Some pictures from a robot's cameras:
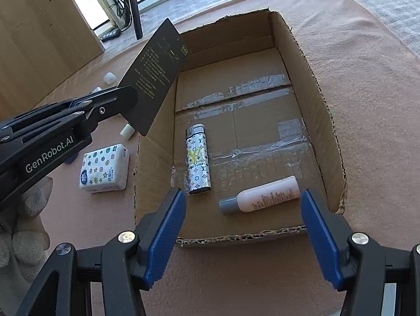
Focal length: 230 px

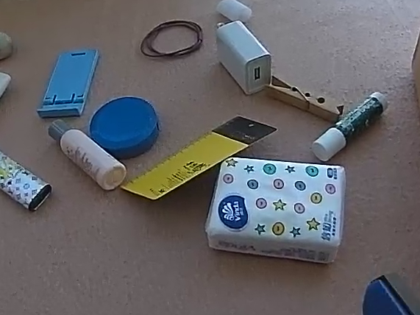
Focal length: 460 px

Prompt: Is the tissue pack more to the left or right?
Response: Right

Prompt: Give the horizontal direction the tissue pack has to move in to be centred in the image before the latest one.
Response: Right

